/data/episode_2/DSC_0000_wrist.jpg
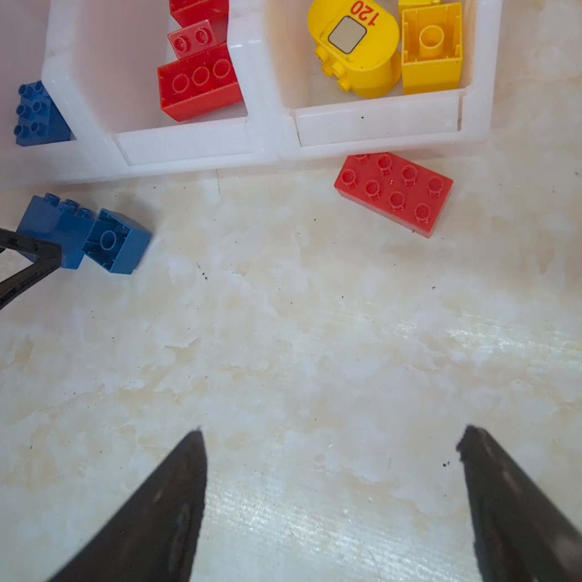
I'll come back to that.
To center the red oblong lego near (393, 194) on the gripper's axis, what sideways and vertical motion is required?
right 0.035 meters, up 0.015 meters
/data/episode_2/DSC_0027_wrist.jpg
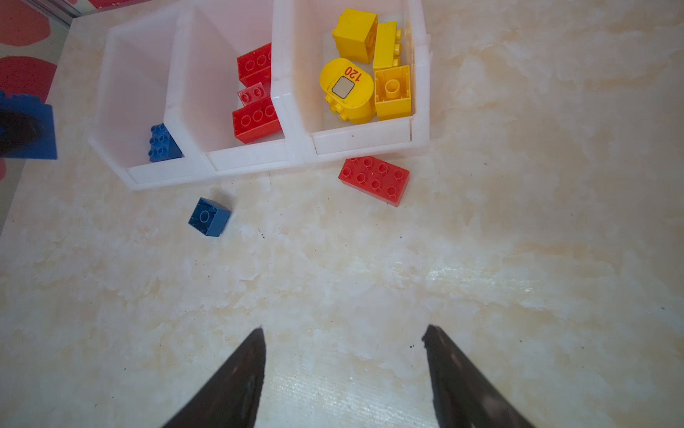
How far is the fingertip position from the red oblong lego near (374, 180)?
0.156 meters
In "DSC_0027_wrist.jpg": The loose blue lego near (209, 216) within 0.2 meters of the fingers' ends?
no
